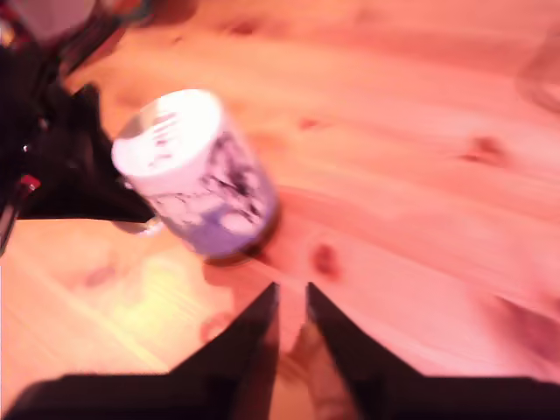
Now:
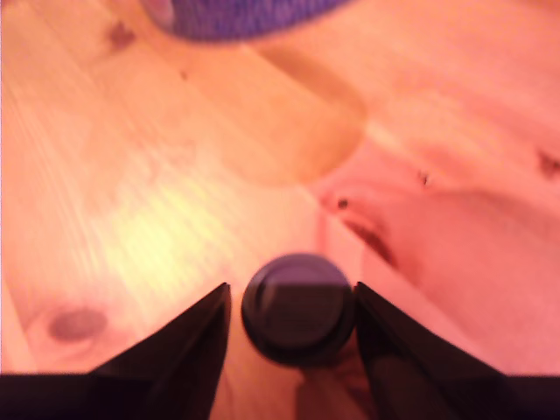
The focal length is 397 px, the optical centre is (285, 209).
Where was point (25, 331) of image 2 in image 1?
[72, 293]
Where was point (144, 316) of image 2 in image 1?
[133, 262]
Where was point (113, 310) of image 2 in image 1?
[116, 266]
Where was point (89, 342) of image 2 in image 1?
[109, 284]
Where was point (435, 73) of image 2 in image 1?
[252, 96]
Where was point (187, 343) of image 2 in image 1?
on the gripper
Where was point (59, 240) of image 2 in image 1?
[73, 247]
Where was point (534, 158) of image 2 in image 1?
[303, 125]
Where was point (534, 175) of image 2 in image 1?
[303, 133]
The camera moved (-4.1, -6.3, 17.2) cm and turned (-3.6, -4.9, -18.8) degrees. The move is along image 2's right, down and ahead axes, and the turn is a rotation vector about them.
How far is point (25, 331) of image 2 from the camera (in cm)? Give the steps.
In image 1: (72, 293)
Lens distortion: small
Corrected for the turn = (72, 293) rotated by (3.6, 4.9, 18.8) degrees = (104, 201)
Shift in y = 201 - 331 = -130 px
Pixels from centre = 201 - 209 = -8 px
Depth = (focal length * move down - pixels from centre * move ahead) / shift = (397 * (-6.3) - (-8) * 17.2) / (-130) = (-2501.1 - (-137.6)) / (-130) = -2363.5 / (-130) = 18.2 cm
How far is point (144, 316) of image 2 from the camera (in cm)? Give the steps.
In image 1: (133, 262)
Lens distortion: small
Corrected for the turn = (133, 262) rotated by (3.6, 4.9, 18.8) degrees = (166, 191)
Shift in y = 191 - 316 = -125 px
Pixels from centre = 191 - 209 = -18 px
Depth = (focal length * move down - pixels from centre * move ahead) / shift = (397 * (-6.3) - (-18) * 17.2) / (-125) = (-2501.1 - (-309.6)) / (-125) = -2191.5 / (-125) = 17.5 cm
